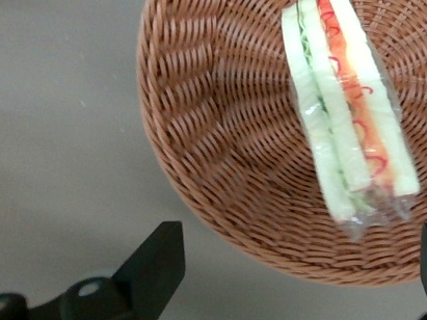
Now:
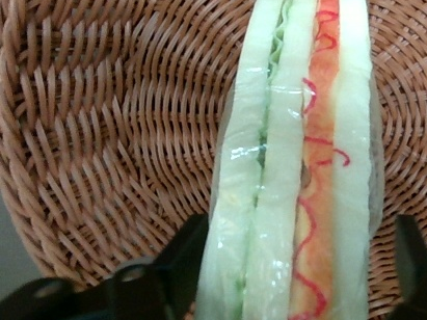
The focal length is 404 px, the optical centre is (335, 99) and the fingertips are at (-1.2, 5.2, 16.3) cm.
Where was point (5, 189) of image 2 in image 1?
[184, 195]
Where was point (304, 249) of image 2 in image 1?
[365, 142]
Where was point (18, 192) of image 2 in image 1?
[191, 194]
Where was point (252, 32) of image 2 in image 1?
[287, 43]
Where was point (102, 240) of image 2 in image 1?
[249, 211]
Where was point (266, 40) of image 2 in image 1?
[297, 44]
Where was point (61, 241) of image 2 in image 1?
[226, 216]
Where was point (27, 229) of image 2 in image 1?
[204, 215]
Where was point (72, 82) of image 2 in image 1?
[192, 120]
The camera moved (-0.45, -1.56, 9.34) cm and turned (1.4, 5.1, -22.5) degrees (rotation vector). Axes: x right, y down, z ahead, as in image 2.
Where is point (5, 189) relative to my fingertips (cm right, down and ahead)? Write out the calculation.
Same point in image 1: (184, 195)
Lens distortion: small
Corrected for the turn = (184, 195) rotated by (-1.4, -5.1, 22.5) degrees = (113, 134)
Shift in x = 113 - 5 = 108 px
Pixels from centre = 113 - 335 = -222 px
Depth = (focal length * move right - pixels from centre * move ahead) / shift = (404 * (-0.45) - (-222) * 9.34) / 108 = (-181.8 - (-2073.48)) / 108 = 1891.68 / 108 = 17.5 cm
Right of the camera = (x - centre x) * depth / focal length = (5 - 335) * 17.5 / 404 = -14.3 cm
Down from the camera = (y - centre y) * depth / focal length = (189 - 99) * 17.5 / 404 = 3.9 cm
Offset = (right, down, depth) - fingertips = (-14.3, 3.9, 17.5) - (-1.2, 5.2, 16.3) = (-13.1, -1.3, 1.2) cm
Between the fingers? no
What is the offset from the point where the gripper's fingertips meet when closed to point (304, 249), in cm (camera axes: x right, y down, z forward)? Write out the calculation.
Same point in image 1: (365, 142)
Lens distortion: small
Corrected for the turn = (365, 142) rotated by (-1.4, -5.1, 22.5) degrees = (309, 153)
Shift in y = 153 - 249 = -96 px
Pixels from centre = 153 - 99 = 54 px
Depth = (focal length * move down - pixels from centre * move ahead) / shift = (404 * (-1.56) - 54 * 9.34) / (-96) = (-630.24 - 504.36) / (-96) = -1134.6 / (-96) = 11.8 cm
Right of the camera = (x - centre x) * depth / focal length = (304 - 335) * 11.8 / 404 = -0.9 cm
Down from the camera = (y - centre y) * depth / focal length = (249 - 99) * 11.8 / 404 = 4.4 cm
Offset = (right, down, depth) - fingertips = (-0.9, 4.4, 11.8) - (-1.2, 5.2, 16.3) = (0.3, -0.8, -4.5) cm
Between the fingers? maybe
